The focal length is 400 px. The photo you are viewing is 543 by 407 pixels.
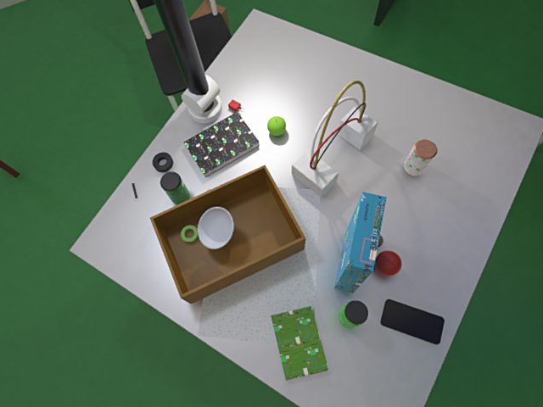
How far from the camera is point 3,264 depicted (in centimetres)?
215.4

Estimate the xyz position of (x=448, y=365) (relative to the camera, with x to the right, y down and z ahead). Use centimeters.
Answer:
(80.8, 74.3, 188.8)

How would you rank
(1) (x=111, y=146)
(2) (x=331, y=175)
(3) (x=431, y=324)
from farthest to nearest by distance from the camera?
(1) (x=111, y=146), (2) (x=331, y=175), (3) (x=431, y=324)

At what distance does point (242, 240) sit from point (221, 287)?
0.161 metres

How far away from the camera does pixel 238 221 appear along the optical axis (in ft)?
4.150

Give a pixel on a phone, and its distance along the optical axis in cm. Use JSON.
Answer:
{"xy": [412, 321], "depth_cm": 113.0}

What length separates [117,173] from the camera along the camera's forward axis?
233.4 centimetres

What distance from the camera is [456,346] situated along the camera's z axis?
1.916 m

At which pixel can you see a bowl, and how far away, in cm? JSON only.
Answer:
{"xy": [215, 227], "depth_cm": 118.7}

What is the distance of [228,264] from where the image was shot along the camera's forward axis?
47.83 inches

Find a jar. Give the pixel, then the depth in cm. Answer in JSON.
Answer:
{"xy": [353, 314], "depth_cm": 101.9}

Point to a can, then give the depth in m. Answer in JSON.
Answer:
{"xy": [175, 187], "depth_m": 1.188}

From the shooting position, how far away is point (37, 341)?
1.995m

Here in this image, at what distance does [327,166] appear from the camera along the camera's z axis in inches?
49.24

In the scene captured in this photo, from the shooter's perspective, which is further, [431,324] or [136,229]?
[136,229]

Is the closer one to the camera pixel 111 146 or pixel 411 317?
pixel 411 317

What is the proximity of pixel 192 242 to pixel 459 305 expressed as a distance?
2.604ft

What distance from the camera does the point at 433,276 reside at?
1181 mm

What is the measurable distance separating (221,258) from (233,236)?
0.080 metres

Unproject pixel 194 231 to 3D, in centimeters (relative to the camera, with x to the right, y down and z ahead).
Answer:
(-24.3, 8.7, 124.0)

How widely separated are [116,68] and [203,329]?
213.1 cm
